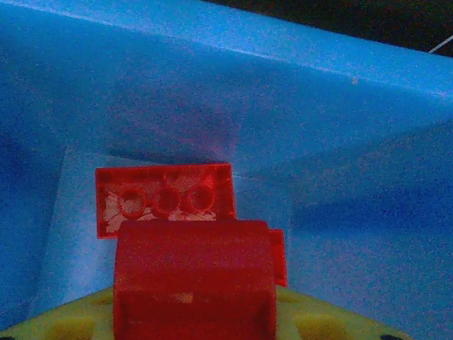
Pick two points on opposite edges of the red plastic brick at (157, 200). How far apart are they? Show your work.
Physical span ≈ 6.2 cm
Endpoints: (98, 203), (233, 197)
Apparent span = √((233 - 98)² + (203 - 197)²) = 135 px
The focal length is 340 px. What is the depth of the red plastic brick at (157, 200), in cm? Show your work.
Depth = focal length × physical span / apparent span = 340 × 6.2 / 135 = 15.6 cm
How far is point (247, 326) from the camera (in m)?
0.065
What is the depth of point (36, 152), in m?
0.126
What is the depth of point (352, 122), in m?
0.104
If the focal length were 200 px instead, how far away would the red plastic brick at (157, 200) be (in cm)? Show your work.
Depth = focal length × physical span / apparent span = 200 × 6.2 / 135 = 9.2 cm
